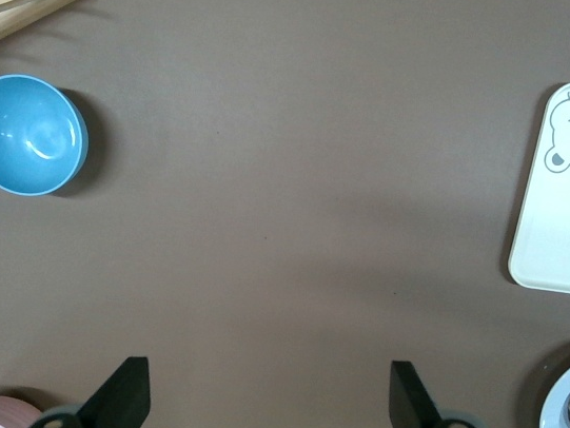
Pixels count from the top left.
> Measure the surface at <439, 317> to the surface at <253, 368>, straight line. In inches, please. Number only.
10.5
> How far away does the surface at <439, 317> sit from the point where this was shot? In inches, please. Number only.
21.5
> How far into the scene is the surface at <557, 8>, counting from the camera? In inches, please. Number only.
19.2
> Roughly how far is the surface at <557, 8> from the surface at <104, 129> in the actual scene? In inches, please. Number only.
22.6
> How far is the surface at <253, 368> from me, looking through this camera? In inches, please. Number only.
22.1
> How far does the surface at <92, 112> lie from the point of view of this shot? In inches, please. Number only.
20.3
